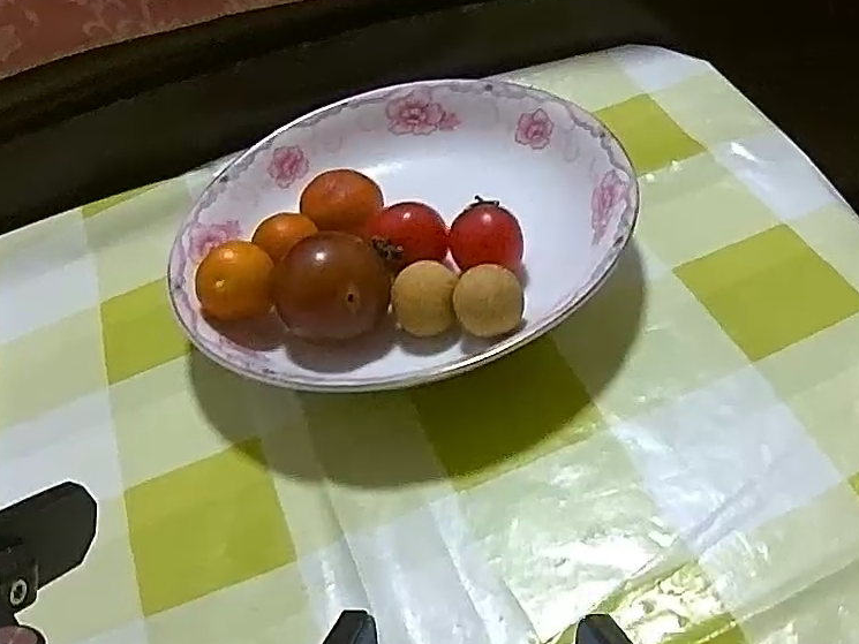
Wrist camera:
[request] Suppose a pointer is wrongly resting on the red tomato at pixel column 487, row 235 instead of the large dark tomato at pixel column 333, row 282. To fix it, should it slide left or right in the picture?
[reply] left
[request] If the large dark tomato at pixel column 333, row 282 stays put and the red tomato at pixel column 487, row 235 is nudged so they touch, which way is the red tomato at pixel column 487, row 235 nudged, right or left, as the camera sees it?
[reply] left
